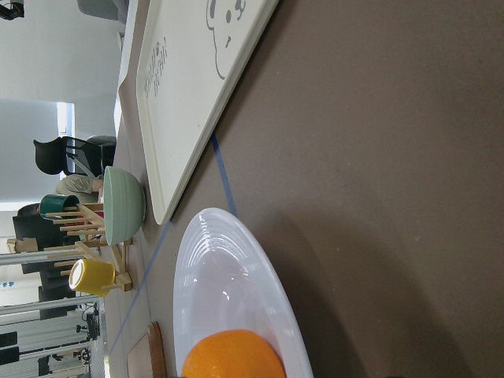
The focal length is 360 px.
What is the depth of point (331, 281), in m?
0.189
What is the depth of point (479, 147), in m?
0.120
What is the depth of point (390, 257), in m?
0.154
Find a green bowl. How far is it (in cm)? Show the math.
Location: (123, 190)
Endpoints: (124, 171), (124, 240)
Size in the image = 240 - 171 = 69 px
Physical size ≈ 11.4 cm
Depth = focal length * physical size / size in the image = 360 * 11.4 / 69 = 59.5 cm
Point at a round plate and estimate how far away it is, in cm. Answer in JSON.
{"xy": [228, 287], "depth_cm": 27.4}
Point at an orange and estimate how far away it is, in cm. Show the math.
Location: (235, 353)
Endpoints: (189, 353), (275, 353)
Size in the image = 275 - 189 = 86 px
Physical size ≈ 5.2 cm
Depth = focal length * physical size / size in the image = 360 * 5.2 / 86 = 21.8 cm
